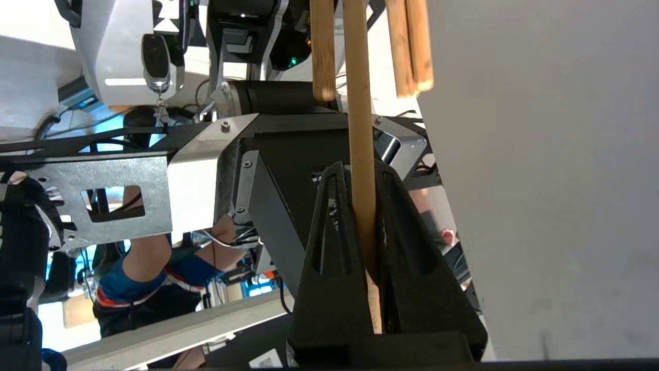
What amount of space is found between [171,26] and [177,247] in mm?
981

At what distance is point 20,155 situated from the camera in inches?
11.61

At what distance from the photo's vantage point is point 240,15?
633 millimetres

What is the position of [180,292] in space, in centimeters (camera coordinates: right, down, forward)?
(-58.4, 41.5, 135.0)

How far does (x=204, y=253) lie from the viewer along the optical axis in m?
1.38

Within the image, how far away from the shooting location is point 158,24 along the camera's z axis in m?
0.60

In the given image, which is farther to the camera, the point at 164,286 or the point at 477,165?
the point at 164,286

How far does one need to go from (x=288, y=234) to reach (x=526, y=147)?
0.833 ft

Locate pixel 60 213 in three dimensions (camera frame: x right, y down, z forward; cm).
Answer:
(-27.5, 2.5, 34.7)

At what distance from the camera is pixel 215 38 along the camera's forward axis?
2.104ft

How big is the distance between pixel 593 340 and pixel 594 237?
0.04m

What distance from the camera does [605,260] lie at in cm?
12.8

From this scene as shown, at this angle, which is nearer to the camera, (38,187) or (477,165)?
(477,165)

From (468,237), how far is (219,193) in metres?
0.32

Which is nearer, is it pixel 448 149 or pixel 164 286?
pixel 448 149

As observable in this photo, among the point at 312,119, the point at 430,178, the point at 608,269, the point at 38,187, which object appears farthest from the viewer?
the point at 430,178

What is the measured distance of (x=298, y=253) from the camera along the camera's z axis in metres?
0.34

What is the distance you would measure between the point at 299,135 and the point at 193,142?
0.408ft

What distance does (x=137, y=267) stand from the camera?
1.11 metres

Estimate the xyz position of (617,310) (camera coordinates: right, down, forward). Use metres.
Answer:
(0.111, 0.046, 0.126)

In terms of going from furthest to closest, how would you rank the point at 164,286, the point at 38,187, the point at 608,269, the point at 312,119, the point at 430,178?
the point at 164,286 → the point at 430,178 → the point at 312,119 → the point at 38,187 → the point at 608,269

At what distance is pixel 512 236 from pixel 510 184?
24 mm

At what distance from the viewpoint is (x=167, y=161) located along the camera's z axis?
0.35m
